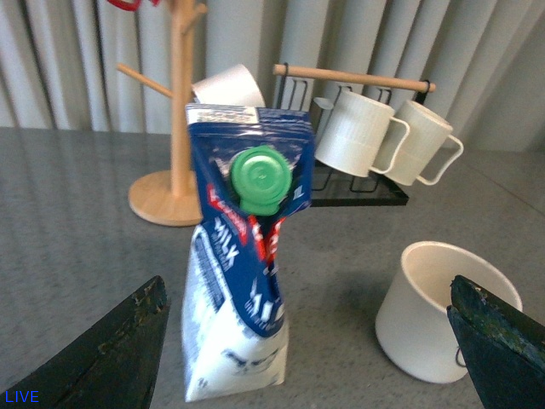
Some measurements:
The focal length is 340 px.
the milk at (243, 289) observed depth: 0.177 m
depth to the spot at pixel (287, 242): 0.424 m
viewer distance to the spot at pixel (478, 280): 0.287 m
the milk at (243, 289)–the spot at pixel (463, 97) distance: 0.784 m
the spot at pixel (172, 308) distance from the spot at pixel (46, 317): 0.101 m
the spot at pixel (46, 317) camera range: 0.280 m
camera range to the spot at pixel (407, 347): 0.278 m
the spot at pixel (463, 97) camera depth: 0.754 m
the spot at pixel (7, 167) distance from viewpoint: 0.459 m
